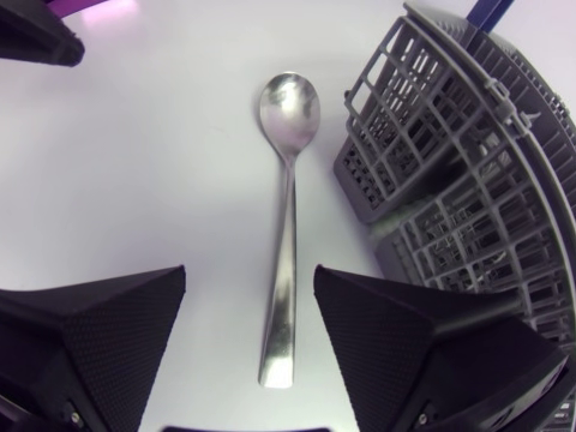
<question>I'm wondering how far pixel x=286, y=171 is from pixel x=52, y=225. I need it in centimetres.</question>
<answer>15.9 centimetres</answer>
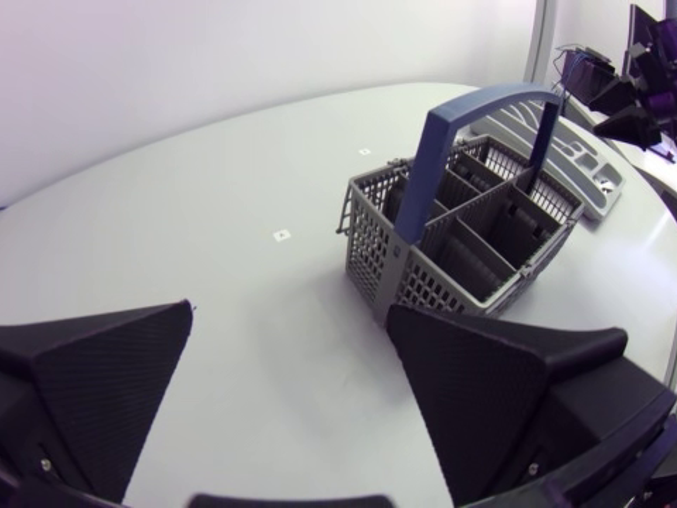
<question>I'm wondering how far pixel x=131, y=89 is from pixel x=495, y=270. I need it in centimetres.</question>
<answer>63.8 centimetres</answer>
